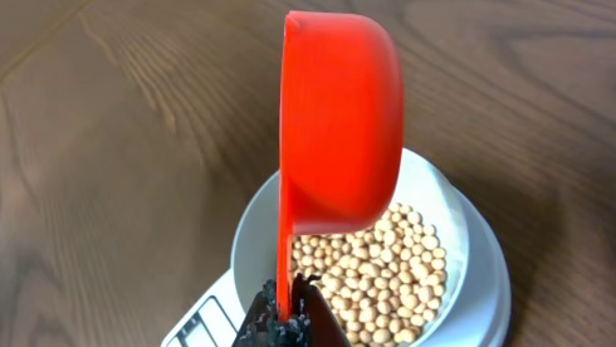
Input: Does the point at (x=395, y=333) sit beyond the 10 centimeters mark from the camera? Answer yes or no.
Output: Yes.
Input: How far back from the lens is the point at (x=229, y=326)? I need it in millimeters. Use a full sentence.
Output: The distance between the lens and the point at (x=229, y=326) is 270 millimeters.
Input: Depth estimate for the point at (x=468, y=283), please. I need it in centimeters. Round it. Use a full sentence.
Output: The camera is separated from the point at (x=468, y=283) by 21 centimeters.
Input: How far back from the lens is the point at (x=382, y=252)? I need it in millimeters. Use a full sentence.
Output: The point at (x=382, y=252) lies at roughly 229 millimeters from the camera.
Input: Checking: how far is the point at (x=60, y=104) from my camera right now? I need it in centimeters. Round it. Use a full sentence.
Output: Measured from the camera, the point at (x=60, y=104) is 58 centimeters away.
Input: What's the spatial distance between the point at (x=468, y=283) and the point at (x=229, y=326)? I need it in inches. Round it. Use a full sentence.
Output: The distance separating the point at (x=468, y=283) and the point at (x=229, y=326) is roughly 6 inches.
